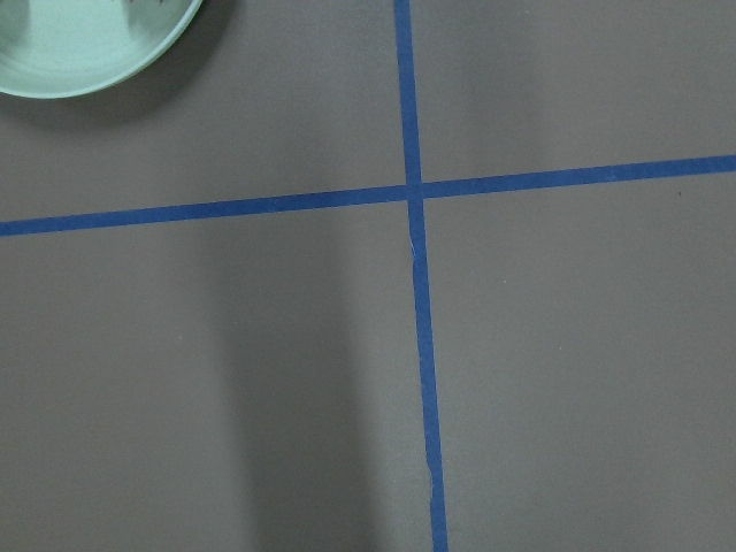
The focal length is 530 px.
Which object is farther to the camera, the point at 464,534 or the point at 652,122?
the point at 464,534

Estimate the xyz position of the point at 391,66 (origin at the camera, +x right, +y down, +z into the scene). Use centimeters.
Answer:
(1.5, -13.3, 33.8)

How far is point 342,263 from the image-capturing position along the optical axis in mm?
351

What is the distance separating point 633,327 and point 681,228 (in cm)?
6.8

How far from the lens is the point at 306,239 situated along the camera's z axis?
35.1 cm

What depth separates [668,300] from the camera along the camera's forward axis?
33.5 cm

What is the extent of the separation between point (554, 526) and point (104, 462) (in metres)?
0.314

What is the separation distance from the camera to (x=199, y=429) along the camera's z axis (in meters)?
0.368

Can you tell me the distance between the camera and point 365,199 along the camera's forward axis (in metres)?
0.346

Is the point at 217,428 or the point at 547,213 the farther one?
the point at 217,428

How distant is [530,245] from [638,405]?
125 millimetres

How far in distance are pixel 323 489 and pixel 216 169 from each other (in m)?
0.228

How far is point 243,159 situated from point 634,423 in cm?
30.8

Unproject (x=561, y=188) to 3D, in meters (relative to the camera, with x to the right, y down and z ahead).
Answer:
(0.122, -0.054, 0.335)

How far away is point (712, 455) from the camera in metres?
0.339

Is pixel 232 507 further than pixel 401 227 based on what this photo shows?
Yes

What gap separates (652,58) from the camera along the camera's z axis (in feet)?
1.063

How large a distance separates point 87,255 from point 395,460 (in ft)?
0.829

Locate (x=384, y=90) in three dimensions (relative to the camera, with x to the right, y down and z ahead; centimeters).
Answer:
(1.1, -11.8, 34.0)

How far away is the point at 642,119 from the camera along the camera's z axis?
1.074 feet

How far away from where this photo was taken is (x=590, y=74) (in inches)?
12.91
